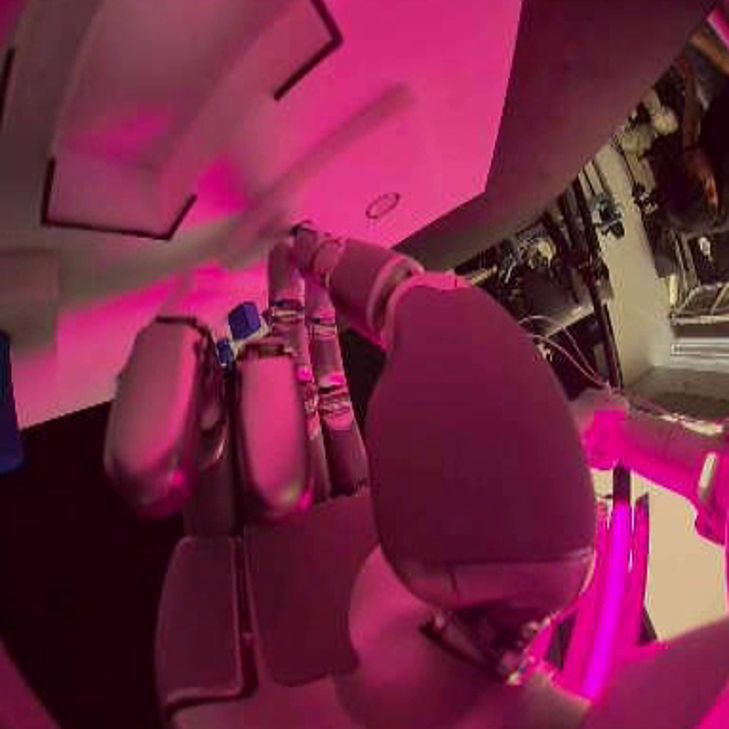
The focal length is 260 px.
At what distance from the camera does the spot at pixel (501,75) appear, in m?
~0.075 meters
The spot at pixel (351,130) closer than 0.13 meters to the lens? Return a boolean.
True
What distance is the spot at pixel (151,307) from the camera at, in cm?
~11.0 centimeters
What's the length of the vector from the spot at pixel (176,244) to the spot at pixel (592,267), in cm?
~66.6 centimeters
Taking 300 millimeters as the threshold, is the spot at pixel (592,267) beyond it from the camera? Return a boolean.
True
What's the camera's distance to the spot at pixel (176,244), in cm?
~8.5 centimeters
